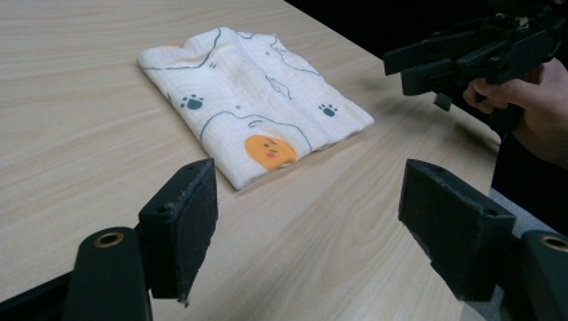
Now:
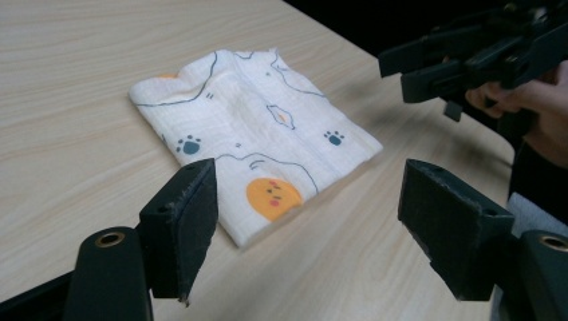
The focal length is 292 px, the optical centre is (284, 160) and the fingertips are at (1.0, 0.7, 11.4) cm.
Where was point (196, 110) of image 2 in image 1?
[200, 76]
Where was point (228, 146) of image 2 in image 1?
[229, 106]
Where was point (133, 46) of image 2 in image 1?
[142, 24]
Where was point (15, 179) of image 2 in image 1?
[32, 119]
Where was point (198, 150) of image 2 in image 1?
[201, 107]
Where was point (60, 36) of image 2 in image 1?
[74, 11]
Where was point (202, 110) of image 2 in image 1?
[206, 76]
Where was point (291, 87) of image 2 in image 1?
[289, 66]
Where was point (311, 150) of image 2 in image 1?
[306, 116]
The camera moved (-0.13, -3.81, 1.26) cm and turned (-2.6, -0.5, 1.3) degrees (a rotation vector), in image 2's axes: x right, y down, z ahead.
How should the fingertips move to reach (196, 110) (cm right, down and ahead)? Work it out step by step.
Match in image 1: (200, 76)
Lens distortion: small
Without the rotation = (200, 76) rotated by (2.6, 0.5, -1.3) degrees = (200, 64)
Shift in y = 64 − 110 = -46 px
Pixels from centre = 64 − 160 = -96 px
Depth = (focal length × move down − pixels from centre × move ahead) ÷ shift = (292 × (-3.81) − (-96) × 1.26) ÷ (-46) = (-1112.52 − (-120.96)) ÷ (-46) = -991.56 ÷ (-46) = 21.6 cm
Right of the camera = (x − centre x) × depth ÷ focal length = (196 − 284) × 21.6 ÷ 292 = -6.5 cm
Down from the camera = (y − centre y) × depth ÷ focal length = (110 − 160) × 21.6 ÷ 292 = -3.7 cm
From the fingertips = (right, down, depth) − fingertips = (-6.5, -3.7, 21.6) − (1.0, 0.7, 11.4) = (-7.5, -4.4, 10.2) cm
Between the fingers? no
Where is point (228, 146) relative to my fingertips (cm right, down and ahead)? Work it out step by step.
Match in image 1: (229, 106)
Lens distortion: small
Without the rotation = (229, 106) rotated by (2.6, 0.5, -1.3) degrees = (230, 94)
Shift in y = 94 − 146 = -52 px
Pixels from centre = 94 − 160 = -66 px
Depth = (focal length × move down − pixels from centre × move ahead) ÷ shift = (292 × (-3.81) − (-66) × 1.26) ÷ (-52) = (-1112.52 − (-83.16)) ÷ (-52) = -1029.36 ÷ (-52) = 19.8 cm
Right of the camera = (x − centre x) × depth ÷ focal length = (228 − 284) × 19.8 ÷ 292 = -3.8 cm
Down from the camera = (y − centre y) × depth ÷ focal length = (146 − 160) × 19.8 ÷ 292 = -0.9 cm
From the fingertips = (right, down, depth) − fingertips = (-3.8, -0.9, 19.8) − (1.0, 0.7, 11.4) = (-4.8, -1.6, 8.4) cm
Between the fingers? no
